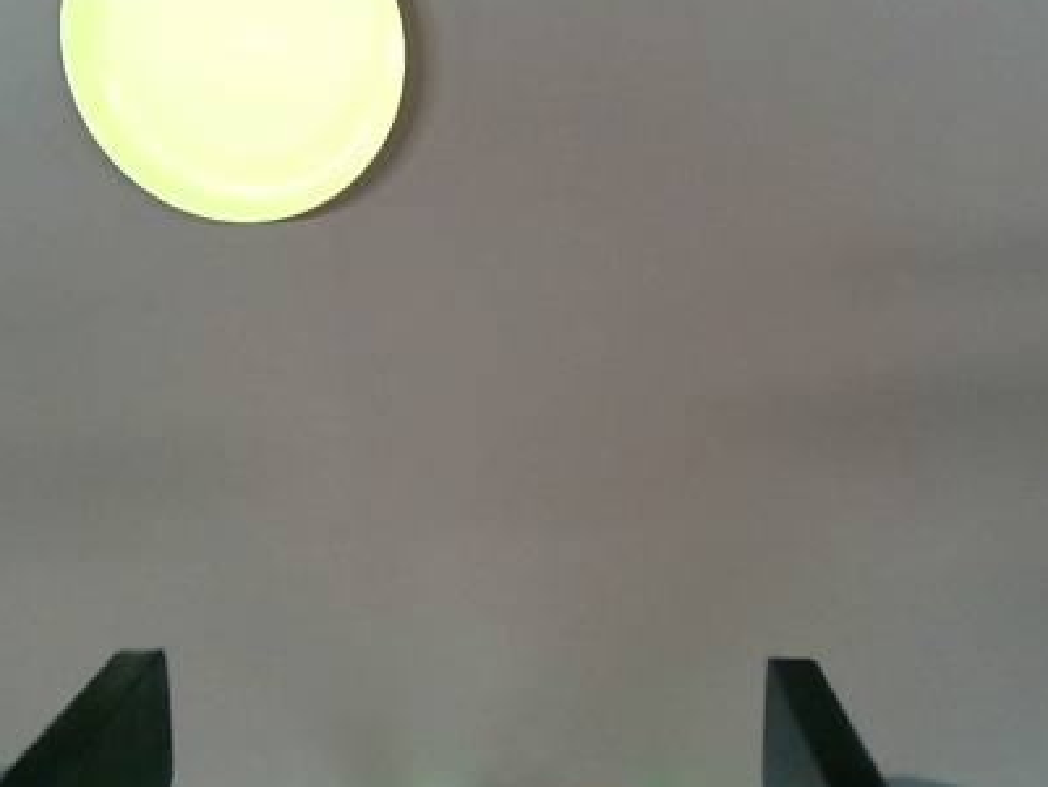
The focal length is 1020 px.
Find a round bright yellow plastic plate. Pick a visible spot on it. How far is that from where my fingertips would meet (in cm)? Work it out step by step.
Where the fingertips would meet: pixel (478, 683), depth: about 16.4 cm
Round bright yellow plastic plate: pixel (233, 35), depth: about 54.5 cm
Forward = object depth - fingertip depth = 54.5 - 16.4 = 38.1 cm
Right of the fingertips: about -15.7 cm
Down from the fingertips: about -21.1 cm
Straight-line distance = sqrt(forward^2 + right^2 + down^2) = sqrt(38.1^2 + (-15.7)^2 + (-21.1)^2) = 46.3 cm
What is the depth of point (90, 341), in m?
0.605
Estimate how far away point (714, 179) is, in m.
0.567
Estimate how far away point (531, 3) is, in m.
0.543
